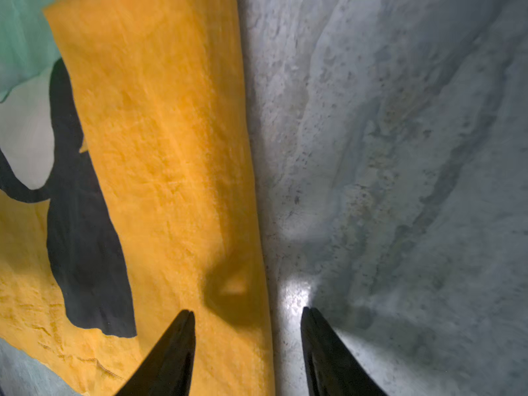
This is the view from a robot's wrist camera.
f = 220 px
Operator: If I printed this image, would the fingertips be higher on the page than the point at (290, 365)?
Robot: Yes.
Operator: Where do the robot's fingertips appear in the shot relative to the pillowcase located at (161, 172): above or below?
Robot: The robot's fingertips appear below the pillowcase located at (161, 172) in the shot.
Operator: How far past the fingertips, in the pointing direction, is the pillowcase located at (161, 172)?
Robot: 3.3cm ahead.
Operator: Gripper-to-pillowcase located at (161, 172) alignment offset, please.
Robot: It needs 3.7cm to the left and 5.1cm up.
